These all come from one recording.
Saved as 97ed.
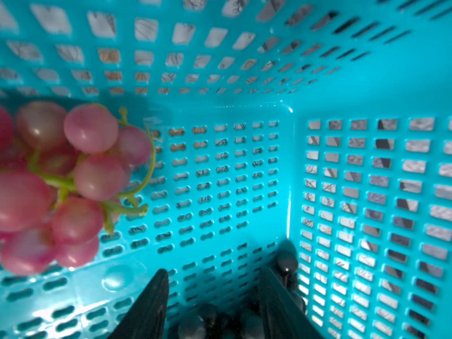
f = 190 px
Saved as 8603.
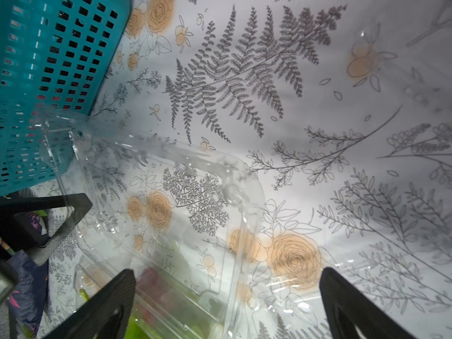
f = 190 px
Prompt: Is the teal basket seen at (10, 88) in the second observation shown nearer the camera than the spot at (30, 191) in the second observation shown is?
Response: Yes

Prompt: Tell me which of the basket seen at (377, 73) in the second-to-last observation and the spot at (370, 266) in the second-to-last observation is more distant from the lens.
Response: The spot at (370, 266) in the second-to-last observation

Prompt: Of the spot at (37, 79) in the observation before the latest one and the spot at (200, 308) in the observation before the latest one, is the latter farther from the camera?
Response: Yes

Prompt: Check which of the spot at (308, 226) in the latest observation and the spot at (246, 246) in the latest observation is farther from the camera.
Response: The spot at (246, 246) in the latest observation

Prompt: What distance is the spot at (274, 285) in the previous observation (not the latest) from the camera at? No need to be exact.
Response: 75mm

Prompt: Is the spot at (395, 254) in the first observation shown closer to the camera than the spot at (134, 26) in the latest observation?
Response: Yes

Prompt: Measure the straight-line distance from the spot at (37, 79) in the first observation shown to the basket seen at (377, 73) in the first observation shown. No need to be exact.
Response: 152mm

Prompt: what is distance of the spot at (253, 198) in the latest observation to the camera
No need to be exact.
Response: 157mm

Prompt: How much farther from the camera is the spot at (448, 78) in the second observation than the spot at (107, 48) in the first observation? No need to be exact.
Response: 39mm

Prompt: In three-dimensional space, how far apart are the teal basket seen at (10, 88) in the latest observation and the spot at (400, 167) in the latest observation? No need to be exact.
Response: 325mm

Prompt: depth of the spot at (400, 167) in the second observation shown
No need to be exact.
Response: 111mm

